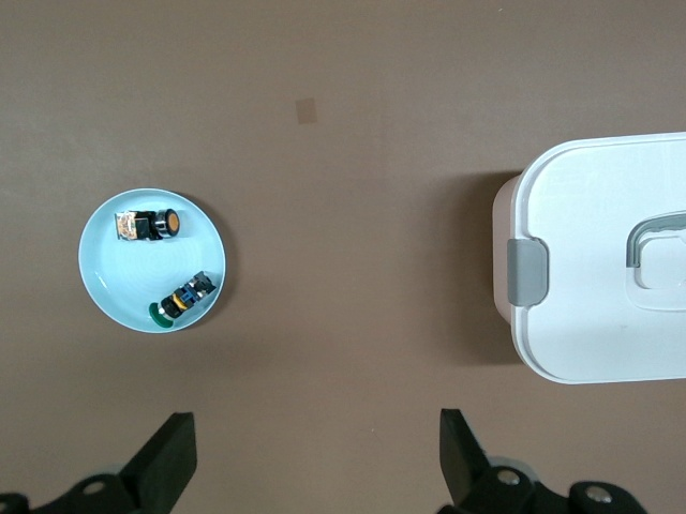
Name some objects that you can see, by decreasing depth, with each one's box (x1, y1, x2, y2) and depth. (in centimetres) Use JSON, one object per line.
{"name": "light blue plate", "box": [78, 188, 226, 333], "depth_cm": 54.0}
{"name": "white plastic storage box", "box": [493, 133, 686, 383], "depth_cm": 38.5}

